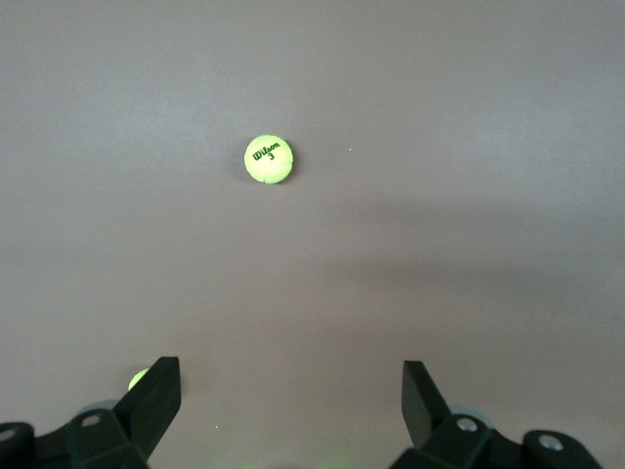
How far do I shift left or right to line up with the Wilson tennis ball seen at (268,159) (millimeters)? Left 56 mm.
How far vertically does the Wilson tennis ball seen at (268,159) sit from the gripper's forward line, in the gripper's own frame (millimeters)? Up 139 mm.
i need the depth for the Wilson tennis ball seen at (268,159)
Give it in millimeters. Around 520 mm.
